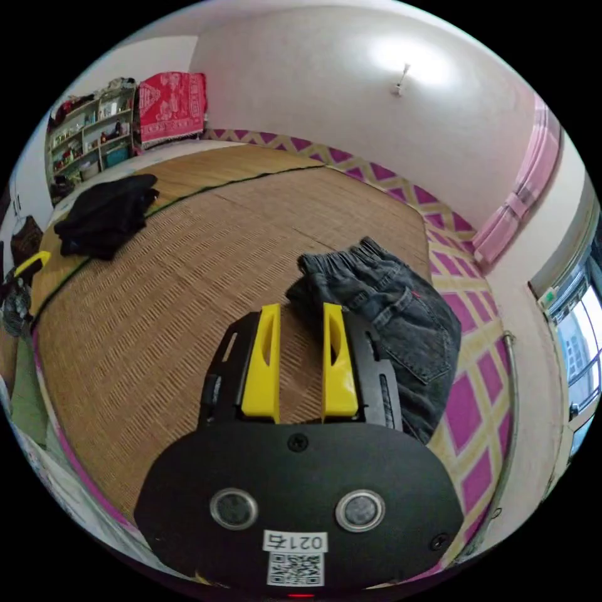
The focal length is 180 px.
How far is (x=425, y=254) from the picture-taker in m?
0.694

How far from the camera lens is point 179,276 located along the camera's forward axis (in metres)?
0.311

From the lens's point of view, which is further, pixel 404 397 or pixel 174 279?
pixel 174 279

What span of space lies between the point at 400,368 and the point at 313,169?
1.404m

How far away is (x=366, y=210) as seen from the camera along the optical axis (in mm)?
791

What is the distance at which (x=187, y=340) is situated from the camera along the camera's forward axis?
0.247 m

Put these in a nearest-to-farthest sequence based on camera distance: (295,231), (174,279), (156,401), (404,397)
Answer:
1. (156,401)
2. (404,397)
3. (174,279)
4. (295,231)

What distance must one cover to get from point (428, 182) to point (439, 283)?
3.918ft

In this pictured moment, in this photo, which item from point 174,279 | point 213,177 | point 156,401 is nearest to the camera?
point 156,401

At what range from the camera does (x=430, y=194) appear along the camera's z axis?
44.10 inches

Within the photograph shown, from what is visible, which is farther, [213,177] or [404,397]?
[213,177]

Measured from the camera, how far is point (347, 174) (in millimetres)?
1317

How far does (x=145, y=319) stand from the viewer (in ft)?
0.793

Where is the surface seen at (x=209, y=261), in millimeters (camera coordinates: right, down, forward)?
(-208, -97, 353)

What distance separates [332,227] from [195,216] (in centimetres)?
44.7

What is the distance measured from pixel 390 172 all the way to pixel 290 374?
5.749ft

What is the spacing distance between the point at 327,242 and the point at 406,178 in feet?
4.553

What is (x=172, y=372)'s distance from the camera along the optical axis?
0.210 metres

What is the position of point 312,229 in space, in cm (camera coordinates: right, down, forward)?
(3.0, -23.8, 52.9)

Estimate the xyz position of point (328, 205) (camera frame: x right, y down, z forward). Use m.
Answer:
(0.108, -0.429, 0.691)

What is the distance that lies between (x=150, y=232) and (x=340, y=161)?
167.5 cm

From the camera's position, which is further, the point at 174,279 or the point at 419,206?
the point at 419,206

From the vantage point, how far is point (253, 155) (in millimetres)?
1069
